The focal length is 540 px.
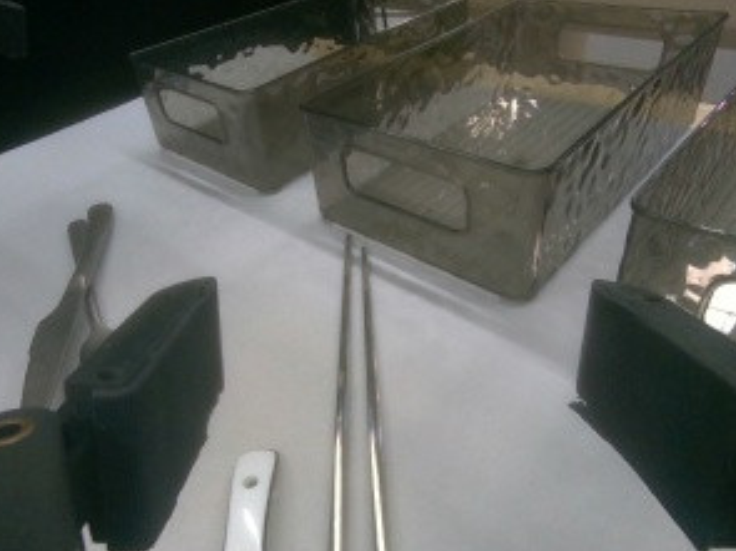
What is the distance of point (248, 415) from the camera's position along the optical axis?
0.240 metres

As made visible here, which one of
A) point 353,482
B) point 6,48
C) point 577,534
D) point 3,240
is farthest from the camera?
point 3,240

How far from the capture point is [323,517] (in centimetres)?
20.1

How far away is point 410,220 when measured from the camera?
0.295m

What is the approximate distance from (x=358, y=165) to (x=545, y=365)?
0.143 metres

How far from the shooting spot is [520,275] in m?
0.265

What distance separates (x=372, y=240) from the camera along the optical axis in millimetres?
331

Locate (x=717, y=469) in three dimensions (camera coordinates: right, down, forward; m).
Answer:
(0.044, 0.024, 0.069)

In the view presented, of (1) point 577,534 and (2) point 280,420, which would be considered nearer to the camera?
(1) point 577,534

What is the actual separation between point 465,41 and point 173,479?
1.335 ft

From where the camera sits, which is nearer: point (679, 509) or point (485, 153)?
point (679, 509)

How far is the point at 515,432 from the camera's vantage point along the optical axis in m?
0.223

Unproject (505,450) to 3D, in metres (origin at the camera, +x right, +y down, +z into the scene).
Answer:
(0.054, 0.069, 0.217)

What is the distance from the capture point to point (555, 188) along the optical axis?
24.2 cm

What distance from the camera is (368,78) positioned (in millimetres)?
345

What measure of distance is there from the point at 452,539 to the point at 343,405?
0.073 meters

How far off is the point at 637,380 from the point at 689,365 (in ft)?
0.037

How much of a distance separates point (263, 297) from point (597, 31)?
0.337 m

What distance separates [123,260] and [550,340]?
0.259 m

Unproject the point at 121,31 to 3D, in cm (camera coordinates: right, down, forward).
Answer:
(-26.5, -26.3, 57.0)

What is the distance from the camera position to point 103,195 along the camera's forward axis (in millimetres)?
408

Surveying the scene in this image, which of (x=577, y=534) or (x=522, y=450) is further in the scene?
(x=522, y=450)

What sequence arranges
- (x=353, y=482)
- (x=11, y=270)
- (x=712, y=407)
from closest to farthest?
1. (x=712, y=407)
2. (x=353, y=482)
3. (x=11, y=270)
